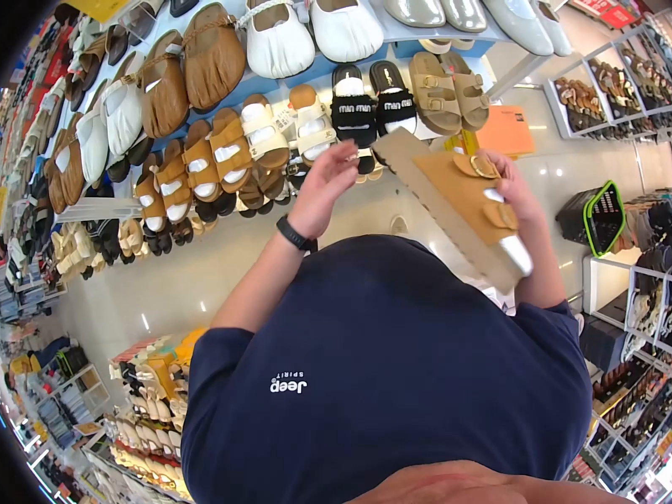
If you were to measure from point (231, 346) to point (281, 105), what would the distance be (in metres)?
0.611

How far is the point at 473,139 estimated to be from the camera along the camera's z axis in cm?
82.3

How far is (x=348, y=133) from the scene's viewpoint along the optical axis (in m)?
0.580

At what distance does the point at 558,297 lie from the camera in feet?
1.037

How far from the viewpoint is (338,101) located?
0.532m

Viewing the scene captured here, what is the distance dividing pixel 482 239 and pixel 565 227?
7.263 feet

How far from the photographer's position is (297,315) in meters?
0.307

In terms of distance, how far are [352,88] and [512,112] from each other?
30.83 inches

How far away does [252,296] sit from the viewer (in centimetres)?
36.0

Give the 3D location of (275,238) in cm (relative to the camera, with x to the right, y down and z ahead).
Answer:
(-8.9, -1.9, 37.2)

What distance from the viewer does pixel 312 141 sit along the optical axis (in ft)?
1.887

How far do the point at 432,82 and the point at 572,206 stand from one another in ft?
6.781

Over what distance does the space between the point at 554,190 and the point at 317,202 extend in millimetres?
2385

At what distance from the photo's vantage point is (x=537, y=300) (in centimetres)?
32.7

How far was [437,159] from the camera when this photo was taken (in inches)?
10.00

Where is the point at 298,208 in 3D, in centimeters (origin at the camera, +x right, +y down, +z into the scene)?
(-5.4, -6.0, 35.9)

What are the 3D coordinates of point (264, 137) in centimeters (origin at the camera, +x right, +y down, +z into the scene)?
(-18.0, -27.8, 57.0)

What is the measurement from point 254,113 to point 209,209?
1.905ft
